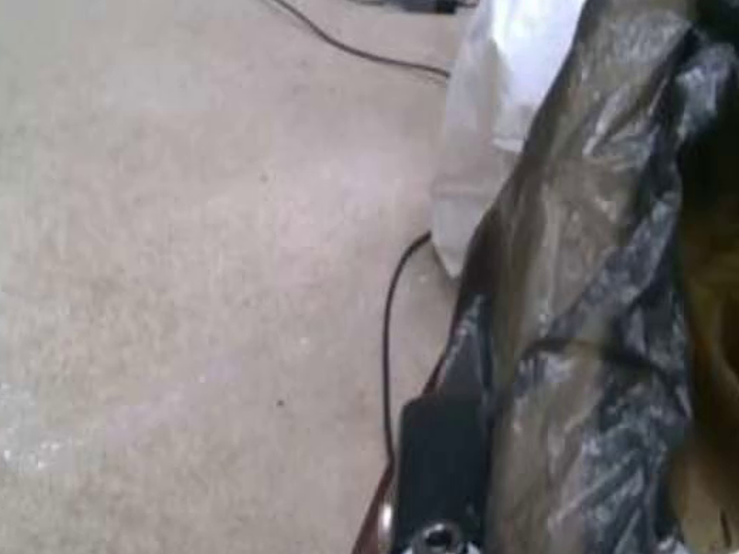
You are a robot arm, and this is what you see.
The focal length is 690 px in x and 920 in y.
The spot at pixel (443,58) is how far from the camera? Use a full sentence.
The spot at pixel (443,58) lies at roughly 1.28 m from the camera.

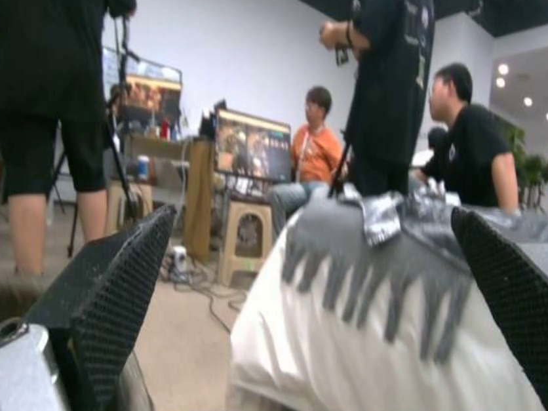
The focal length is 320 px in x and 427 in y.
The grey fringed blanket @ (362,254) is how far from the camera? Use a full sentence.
The grey fringed blanket @ (362,254) lies at roughly 0.51 m from the camera.

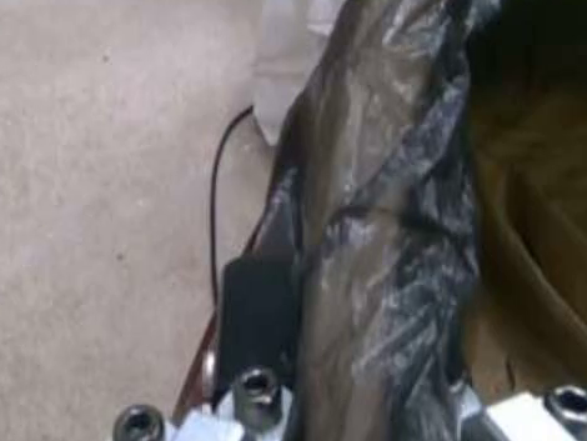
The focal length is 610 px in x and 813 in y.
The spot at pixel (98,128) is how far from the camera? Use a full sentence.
The spot at pixel (98,128) lies at roughly 0.77 m from the camera.

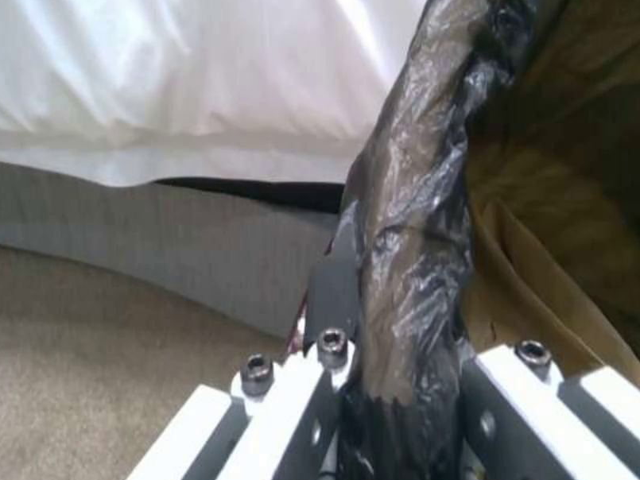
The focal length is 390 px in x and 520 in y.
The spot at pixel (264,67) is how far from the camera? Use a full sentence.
The spot at pixel (264,67) lies at roughly 0.28 m from the camera.

